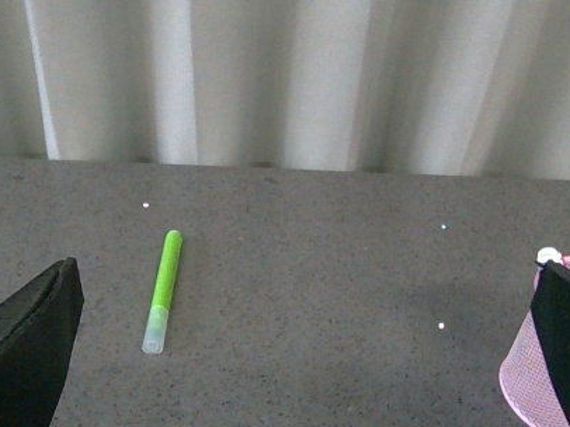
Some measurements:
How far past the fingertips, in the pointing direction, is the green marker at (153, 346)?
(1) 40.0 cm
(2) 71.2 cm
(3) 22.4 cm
3
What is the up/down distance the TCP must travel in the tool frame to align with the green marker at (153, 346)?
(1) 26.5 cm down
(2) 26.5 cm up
1
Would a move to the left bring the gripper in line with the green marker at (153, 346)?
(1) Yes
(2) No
1
